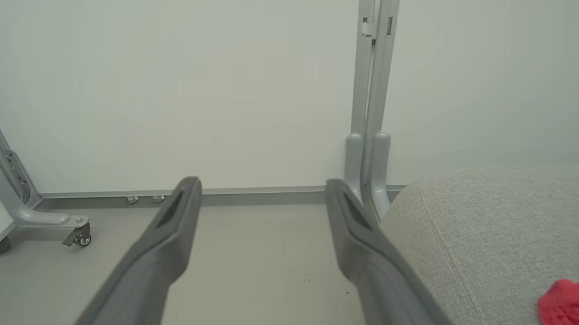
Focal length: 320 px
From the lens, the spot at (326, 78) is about 72.6 centimetres away.
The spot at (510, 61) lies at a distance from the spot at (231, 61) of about 59.6 centimetres.
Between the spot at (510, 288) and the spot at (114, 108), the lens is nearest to the spot at (510, 288).
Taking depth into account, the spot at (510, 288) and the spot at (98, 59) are 82.6 centimetres apart.
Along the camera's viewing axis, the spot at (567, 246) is 31.5 centimetres out.
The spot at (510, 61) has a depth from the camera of 70.5 centimetres.
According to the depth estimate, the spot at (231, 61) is 69.7 centimetres from the camera.
